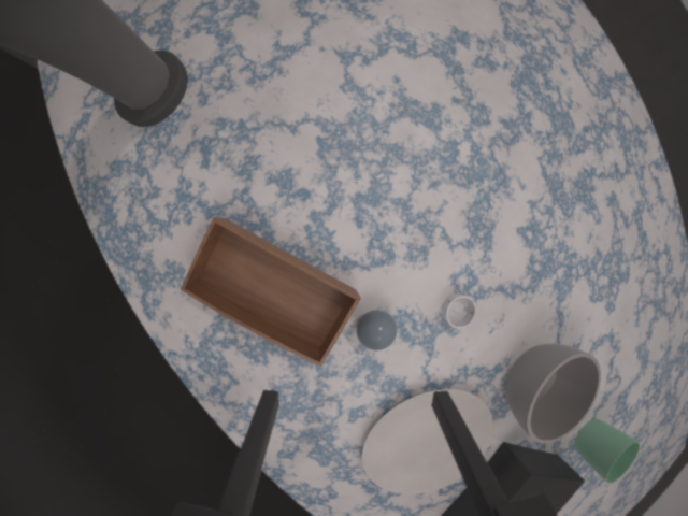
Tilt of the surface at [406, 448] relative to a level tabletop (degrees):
0
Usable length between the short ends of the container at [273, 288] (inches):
5.5
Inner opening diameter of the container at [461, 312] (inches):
1.2
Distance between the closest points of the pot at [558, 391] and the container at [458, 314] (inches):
3.6
